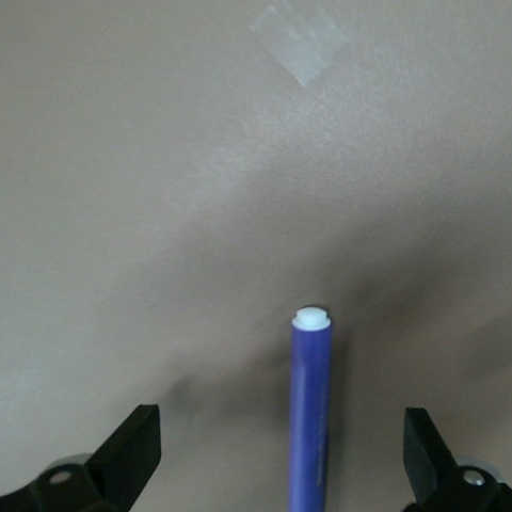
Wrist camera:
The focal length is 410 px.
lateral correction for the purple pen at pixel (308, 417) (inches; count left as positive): -0.4
